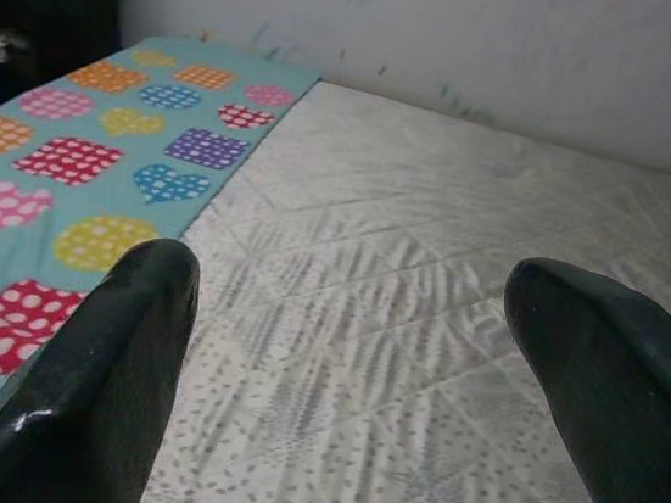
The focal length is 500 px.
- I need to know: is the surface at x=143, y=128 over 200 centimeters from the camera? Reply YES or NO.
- NO.
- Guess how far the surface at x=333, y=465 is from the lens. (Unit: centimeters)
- 48.6 centimeters.
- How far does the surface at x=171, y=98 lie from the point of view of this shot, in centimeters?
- 105.1 centimeters.
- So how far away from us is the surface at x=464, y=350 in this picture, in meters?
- 0.652 meters.
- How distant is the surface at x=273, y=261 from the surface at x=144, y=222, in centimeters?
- 19.9 centimeters.
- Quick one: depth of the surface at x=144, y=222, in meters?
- 0.719 meters.
